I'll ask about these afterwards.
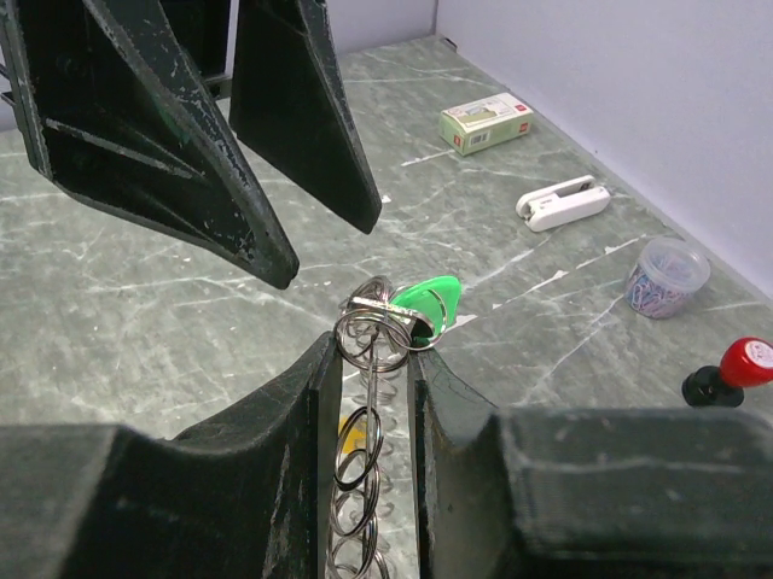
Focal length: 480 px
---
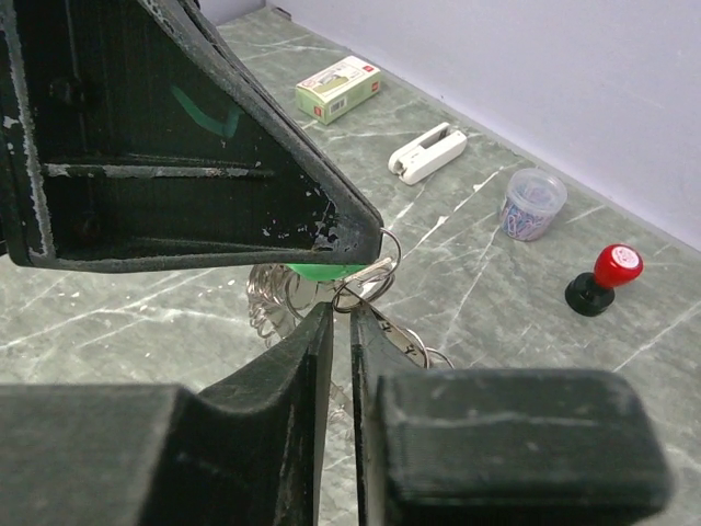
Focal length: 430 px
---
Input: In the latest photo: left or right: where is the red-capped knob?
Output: Right.
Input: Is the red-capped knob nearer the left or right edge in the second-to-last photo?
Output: Right.
